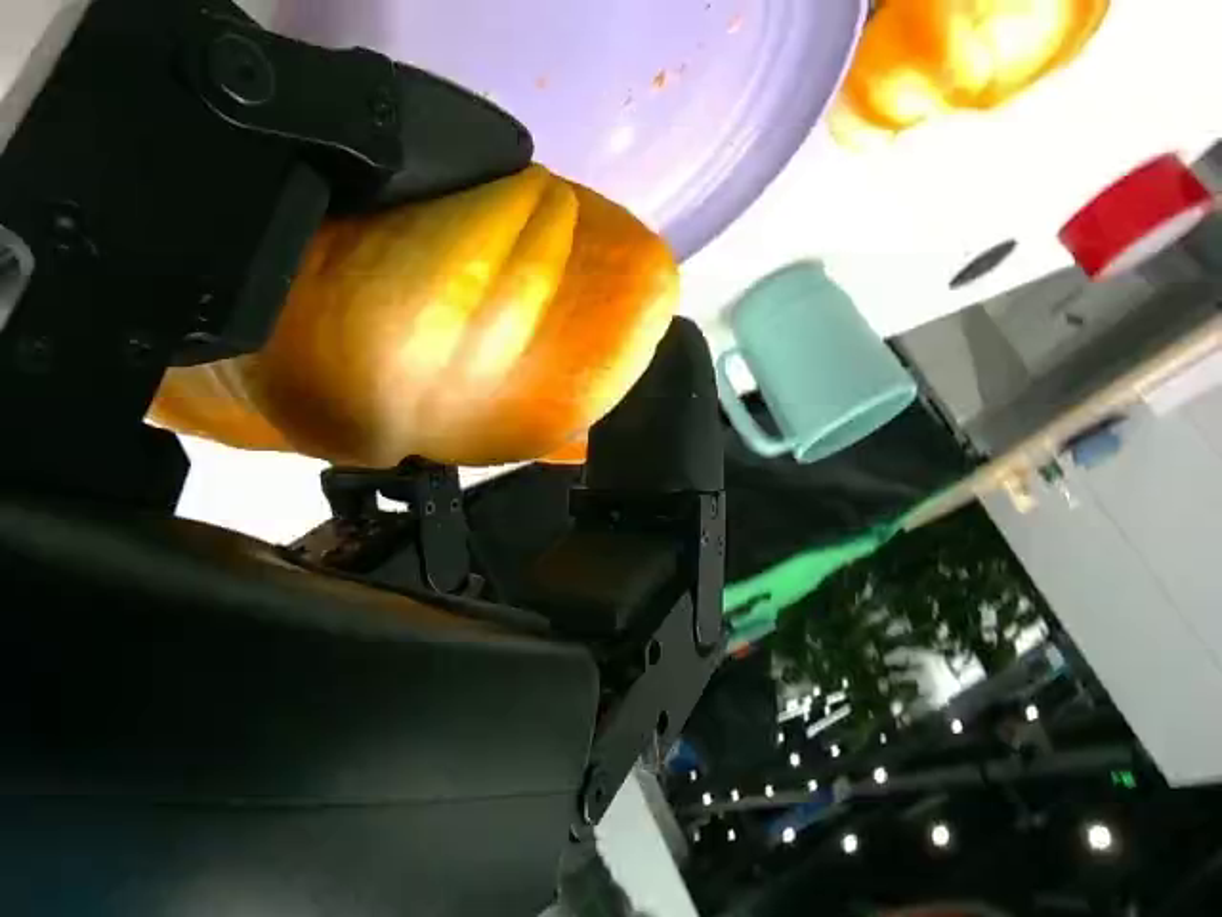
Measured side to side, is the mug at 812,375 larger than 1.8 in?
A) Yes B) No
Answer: A) Yes
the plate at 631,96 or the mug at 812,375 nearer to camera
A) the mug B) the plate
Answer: B) the plate
